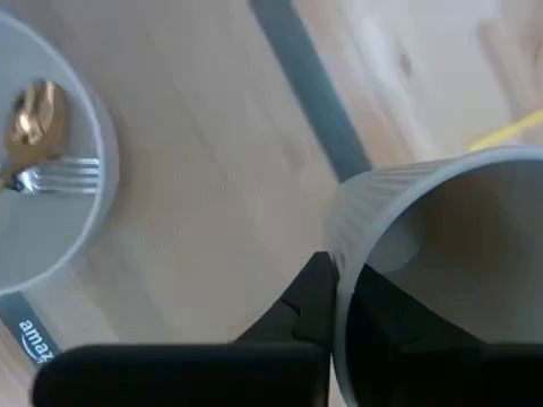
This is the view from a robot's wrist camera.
The camera's distance to the point at 137,241 comes out to 264 mm.
The camera is separated from the point at 282,211 by 254 mm.
Between the point at 282,211 and the point at 286,46, the distance is 108 mm.
Between the point at 376,381 and the point at 216,61, the distance is 221 mm.
In this image, the point at 286,46 is behind the point at 376,381 by roughly 169 mm.
The z-distance from the camera to the point at 216,61 is 241 mm.
